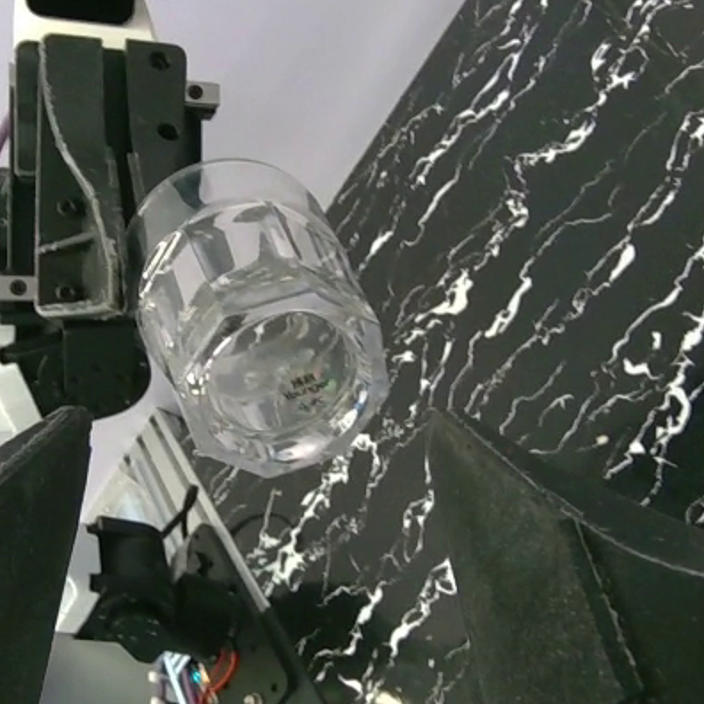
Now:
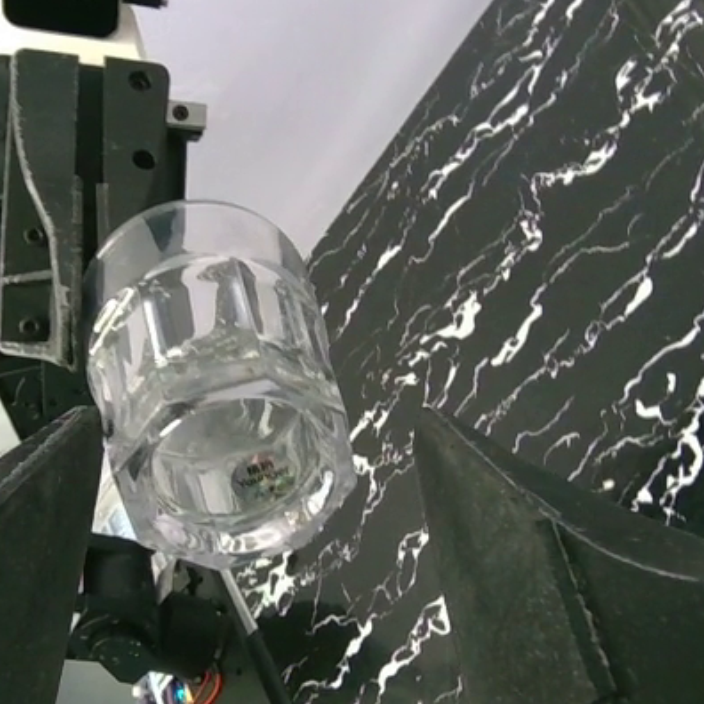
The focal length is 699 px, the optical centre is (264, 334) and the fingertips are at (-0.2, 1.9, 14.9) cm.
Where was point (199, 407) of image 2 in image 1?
[250, 322]
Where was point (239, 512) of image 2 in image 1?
[280, 427]
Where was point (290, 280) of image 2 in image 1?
[318, 223]
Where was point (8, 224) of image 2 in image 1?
[41, 198]
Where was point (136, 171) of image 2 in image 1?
[161, 142]
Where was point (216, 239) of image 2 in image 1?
[248, 188]
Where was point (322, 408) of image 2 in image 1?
[360, 319]
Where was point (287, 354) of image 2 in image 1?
[324, 278]
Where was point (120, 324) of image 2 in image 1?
[166, 267]
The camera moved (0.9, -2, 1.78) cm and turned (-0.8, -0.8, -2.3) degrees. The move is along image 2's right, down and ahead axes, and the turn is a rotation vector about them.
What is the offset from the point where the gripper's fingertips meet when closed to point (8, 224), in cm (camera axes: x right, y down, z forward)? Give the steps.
Match in image 1: (41, 198)
Lens distortion: small
Without the rotation = (41, 198) rotated by (0.8, 0.8, 2.3) degrees = (57, 180)
Parallax in x = 57 - 8 = 49 px
Pixels from centre = 57 - 264 = -207 px
Depth = (focal length * move right - pixels from centre * move ahead) / parallax = (699 * 0.9 - (-207) * 1.78) / 49 = (629.1 - (-368.46)) / 49 = 997.56 / 49 = 20.4 cm
Right of the camera = (x - centre x) * depth / focal length = (8 - 264) * 20.4 / 699 = -7.5 cm
Down from the camera = (y - centre y) * depth / focal length = (224 - 334) * 20.4 / 699 = -3.2 cm
From the fingertips = (right, down, depth) - fingertips = (-7.5, -3.2, 20.4) - (-0.2, 1.9, 14.9) = (-7.3, -5.1, 5.5) cm
If I closed now, would that point be between the fingertips? no
